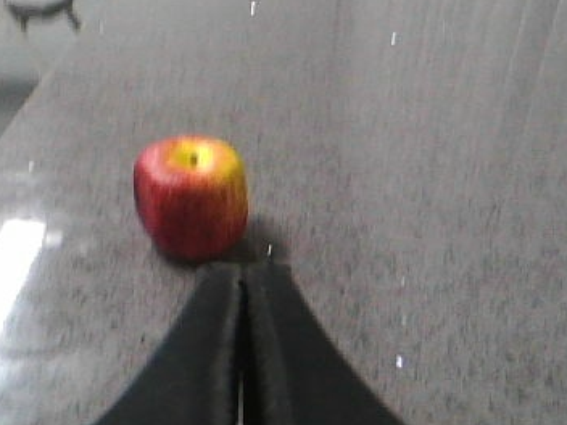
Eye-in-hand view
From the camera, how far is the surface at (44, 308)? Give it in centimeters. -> 45.2 centimeters.
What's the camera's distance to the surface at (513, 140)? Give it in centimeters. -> 67.5 centimeters.
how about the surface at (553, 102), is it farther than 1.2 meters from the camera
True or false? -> False.
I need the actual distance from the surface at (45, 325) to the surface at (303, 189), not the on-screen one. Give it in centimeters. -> 21.7 centimeters.
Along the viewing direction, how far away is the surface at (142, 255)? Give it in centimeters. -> 50.0 centimeters.
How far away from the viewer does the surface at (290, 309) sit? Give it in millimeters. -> 108 millimeters.
